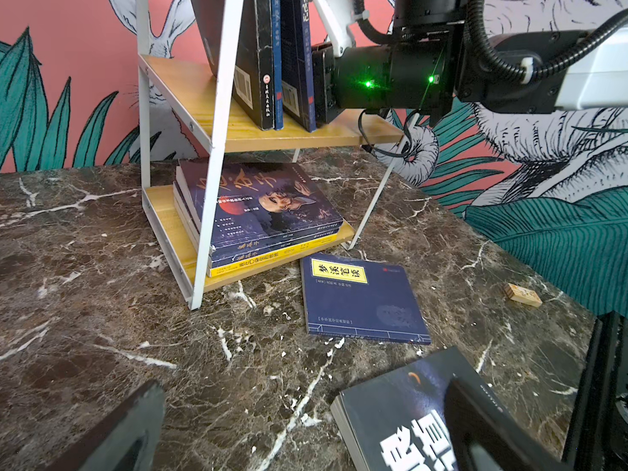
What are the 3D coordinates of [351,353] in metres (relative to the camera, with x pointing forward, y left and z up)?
(0.376, -0.047, -0.142)

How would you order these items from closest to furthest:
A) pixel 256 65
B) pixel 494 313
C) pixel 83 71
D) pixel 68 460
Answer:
pixel 68 460 < pixel 256 65 < pixel 83 71 < pixel 494 313

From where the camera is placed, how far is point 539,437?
1.231ft

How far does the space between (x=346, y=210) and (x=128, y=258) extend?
41.5 cm

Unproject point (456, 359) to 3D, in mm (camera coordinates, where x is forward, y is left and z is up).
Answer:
(405, -193, -158)

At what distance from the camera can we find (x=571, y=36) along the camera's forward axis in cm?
22.6

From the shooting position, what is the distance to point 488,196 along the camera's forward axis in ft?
2.571

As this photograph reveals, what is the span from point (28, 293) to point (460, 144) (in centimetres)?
91.9

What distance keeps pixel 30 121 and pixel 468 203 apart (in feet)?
3.116

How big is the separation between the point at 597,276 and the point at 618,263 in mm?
44

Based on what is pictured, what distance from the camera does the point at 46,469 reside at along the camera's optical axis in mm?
59

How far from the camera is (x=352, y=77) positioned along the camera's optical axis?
290mm

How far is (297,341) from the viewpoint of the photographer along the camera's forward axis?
0.363m

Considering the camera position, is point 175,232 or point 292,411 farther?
point 175,232

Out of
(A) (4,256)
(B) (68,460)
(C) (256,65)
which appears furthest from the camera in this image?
(A) (4,256)

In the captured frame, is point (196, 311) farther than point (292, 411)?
Yes

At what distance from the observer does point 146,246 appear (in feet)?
1.281

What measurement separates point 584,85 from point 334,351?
0.341 m

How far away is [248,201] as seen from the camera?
1.313 ft

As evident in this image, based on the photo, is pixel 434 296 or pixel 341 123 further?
pixel 434 296

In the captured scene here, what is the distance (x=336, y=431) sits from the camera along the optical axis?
301 mm

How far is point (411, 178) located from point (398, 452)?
770mm

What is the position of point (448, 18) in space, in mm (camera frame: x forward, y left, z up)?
(246, -115, 172)
